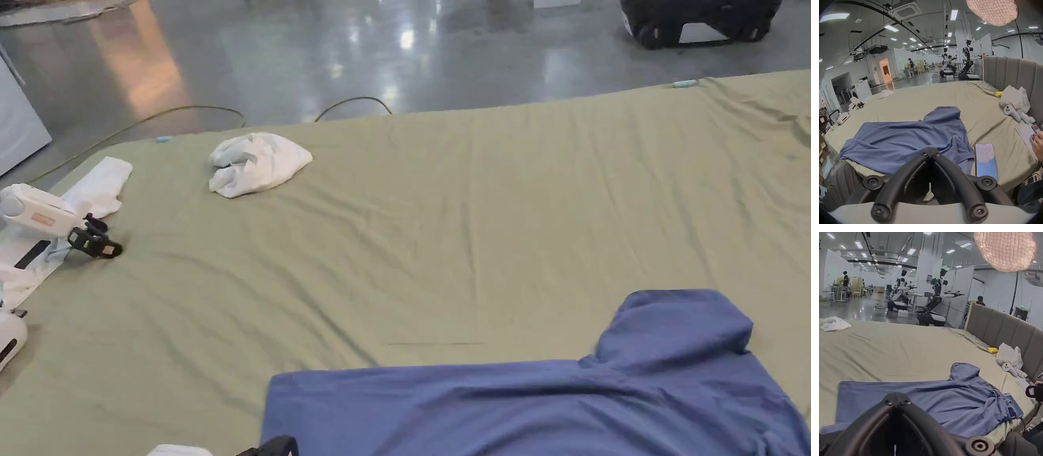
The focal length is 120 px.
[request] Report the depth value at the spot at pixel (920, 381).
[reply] It's 48.6 centimetres away.
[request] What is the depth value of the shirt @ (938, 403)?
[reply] Estimated at 38.6 centimetres.
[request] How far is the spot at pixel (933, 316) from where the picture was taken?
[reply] It's roughly 295.9 centimetres from the lens.
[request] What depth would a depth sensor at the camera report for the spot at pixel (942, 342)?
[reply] I'd estimate 95.5 centimetres.
